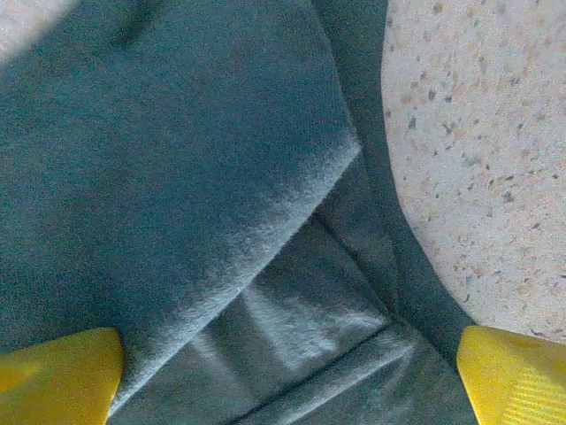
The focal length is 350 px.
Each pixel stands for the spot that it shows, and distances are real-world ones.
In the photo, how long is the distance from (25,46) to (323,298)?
0.128 meters

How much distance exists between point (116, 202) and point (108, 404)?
55mm

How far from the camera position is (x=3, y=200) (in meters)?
0.105

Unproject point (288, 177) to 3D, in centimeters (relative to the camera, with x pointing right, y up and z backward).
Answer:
(0.1, 1.1, -10.2)

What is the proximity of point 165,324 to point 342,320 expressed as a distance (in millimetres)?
56

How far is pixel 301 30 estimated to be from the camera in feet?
0.348

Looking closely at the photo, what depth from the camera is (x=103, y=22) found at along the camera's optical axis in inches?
4.27

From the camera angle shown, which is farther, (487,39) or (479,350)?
(487,39)

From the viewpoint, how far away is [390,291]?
0.121m

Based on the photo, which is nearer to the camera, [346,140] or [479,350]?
[479,350]

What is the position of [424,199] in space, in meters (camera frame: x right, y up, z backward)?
(0.049, 0.006, -0.121)

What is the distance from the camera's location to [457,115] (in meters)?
0.116

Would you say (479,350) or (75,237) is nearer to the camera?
(479,350)

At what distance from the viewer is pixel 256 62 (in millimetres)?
106

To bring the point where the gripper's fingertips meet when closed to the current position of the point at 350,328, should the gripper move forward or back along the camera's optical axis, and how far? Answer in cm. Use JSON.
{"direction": "forward", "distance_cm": 2.2}

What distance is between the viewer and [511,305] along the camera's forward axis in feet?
0.418

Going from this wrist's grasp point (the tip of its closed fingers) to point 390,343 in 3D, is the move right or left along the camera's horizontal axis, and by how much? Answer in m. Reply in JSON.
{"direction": "right", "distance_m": 0.033}

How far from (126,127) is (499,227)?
0.427 ft

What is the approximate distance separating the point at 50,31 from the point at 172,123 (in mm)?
51

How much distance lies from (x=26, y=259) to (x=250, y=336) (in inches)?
2.93

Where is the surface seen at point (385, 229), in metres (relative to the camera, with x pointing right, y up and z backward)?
(0.035, -0.005, -0.122)

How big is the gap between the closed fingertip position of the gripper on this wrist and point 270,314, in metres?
0.025

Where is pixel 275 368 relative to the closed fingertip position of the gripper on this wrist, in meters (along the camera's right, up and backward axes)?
(-0.005, -0.020, -0.030)

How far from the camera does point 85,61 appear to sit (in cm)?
10.9

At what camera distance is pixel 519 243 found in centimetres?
12.4
